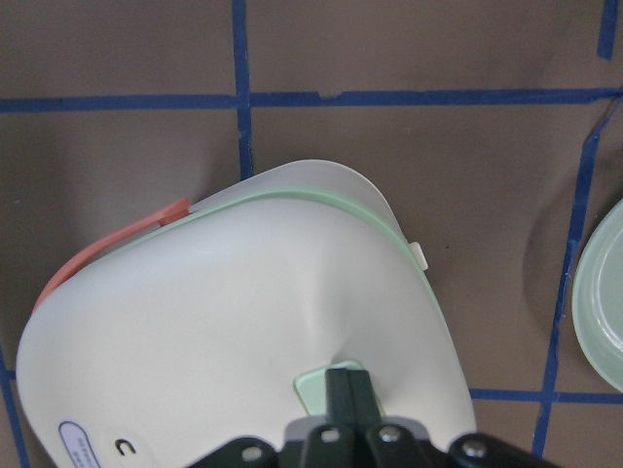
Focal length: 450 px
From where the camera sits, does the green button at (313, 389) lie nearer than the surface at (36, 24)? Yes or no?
Yes
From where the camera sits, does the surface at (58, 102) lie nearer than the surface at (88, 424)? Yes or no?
No
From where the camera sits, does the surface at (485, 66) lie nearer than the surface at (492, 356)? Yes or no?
Yes
